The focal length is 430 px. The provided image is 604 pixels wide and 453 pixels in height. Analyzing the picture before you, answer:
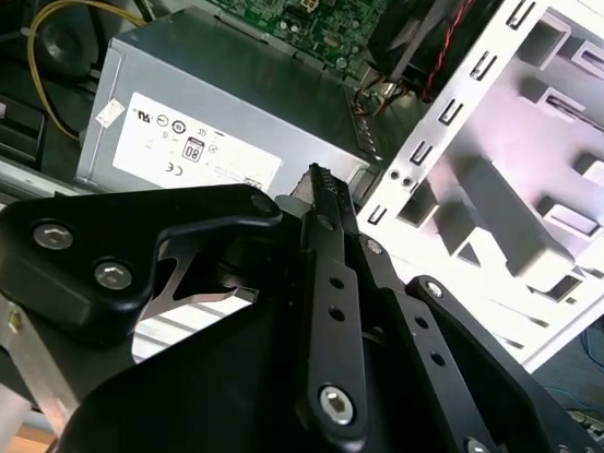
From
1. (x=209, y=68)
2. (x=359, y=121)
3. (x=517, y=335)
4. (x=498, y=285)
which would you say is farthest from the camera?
(x=517, y=335)

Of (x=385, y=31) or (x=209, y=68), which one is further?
(x=385, y=31)

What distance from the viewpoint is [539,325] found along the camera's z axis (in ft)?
1.616

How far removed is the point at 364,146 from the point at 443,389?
168 mm

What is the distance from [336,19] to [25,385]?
11.81 inches

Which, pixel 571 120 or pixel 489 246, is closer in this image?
pixel 571 120

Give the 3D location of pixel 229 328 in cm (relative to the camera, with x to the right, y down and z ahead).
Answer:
(-1.4, 1.9, 8.1)

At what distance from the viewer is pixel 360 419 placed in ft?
0.213

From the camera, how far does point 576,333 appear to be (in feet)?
1.636

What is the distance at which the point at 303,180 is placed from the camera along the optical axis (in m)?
0.162

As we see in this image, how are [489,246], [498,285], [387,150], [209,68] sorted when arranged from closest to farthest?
[209,68] → [387,150] → [489,246] → [498,285]

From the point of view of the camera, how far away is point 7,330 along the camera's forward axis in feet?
0.255

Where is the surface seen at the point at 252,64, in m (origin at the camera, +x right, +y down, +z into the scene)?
(-0.030, -0.098, 0.259)

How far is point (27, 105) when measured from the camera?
8.25 inches

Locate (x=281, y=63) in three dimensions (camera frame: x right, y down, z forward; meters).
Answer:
(-0.014, -0.113, 0.298)

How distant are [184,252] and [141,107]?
0.132 meters

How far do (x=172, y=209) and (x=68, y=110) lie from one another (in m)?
0.272

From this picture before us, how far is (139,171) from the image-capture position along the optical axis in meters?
0.220

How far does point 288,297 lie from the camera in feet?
0.322

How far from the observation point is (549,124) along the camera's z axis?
35.8 cm

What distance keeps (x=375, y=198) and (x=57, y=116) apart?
0.709 ft

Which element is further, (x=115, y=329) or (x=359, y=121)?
(x=359, y=121)
